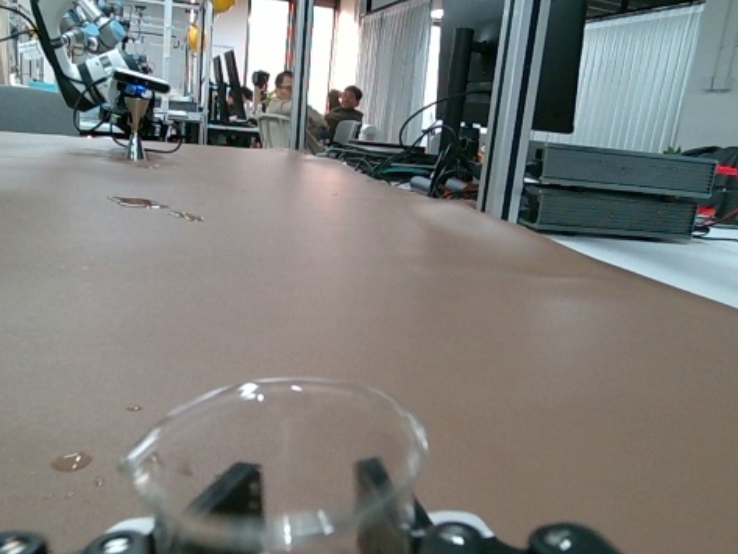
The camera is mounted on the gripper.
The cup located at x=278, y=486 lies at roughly 17.6 centimetres from the camera.
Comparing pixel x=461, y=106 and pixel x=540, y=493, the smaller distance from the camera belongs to pixel x=540, y=493.
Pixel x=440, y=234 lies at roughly 66.5 centimetres from the camera.
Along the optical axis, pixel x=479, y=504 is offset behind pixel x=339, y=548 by 6.8 centimetres.
